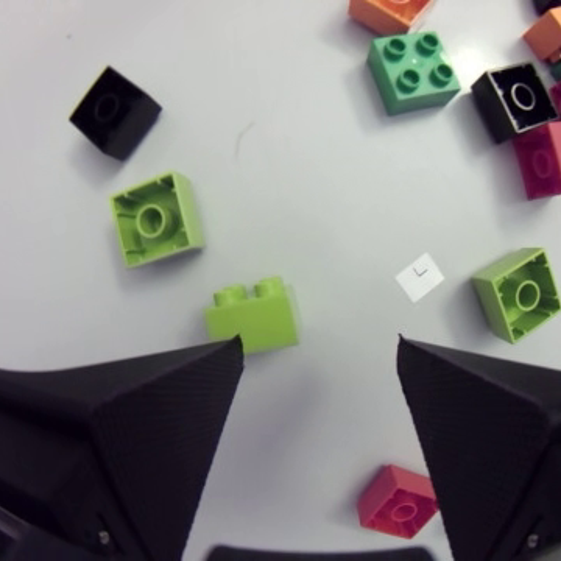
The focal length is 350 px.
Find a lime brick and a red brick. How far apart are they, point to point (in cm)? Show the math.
Lime brick: at (253, 315), depth ≈ 12.1 cm
Red brick: at (398, 501), depth ≈ 13.7 cm
Offset in the image plane ≈ 11.5 cm
Depth offset = 13.7 − 12.1 = 1.6 cm
Straight-line distance = √(offset in the image plane² + depth offset²) = √(11.5² + 1.6²) = 11.6 cm
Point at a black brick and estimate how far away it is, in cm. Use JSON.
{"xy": [116, 111], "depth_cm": 12.6}
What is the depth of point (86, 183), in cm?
14.8
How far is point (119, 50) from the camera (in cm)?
14.6
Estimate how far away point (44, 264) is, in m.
0.149
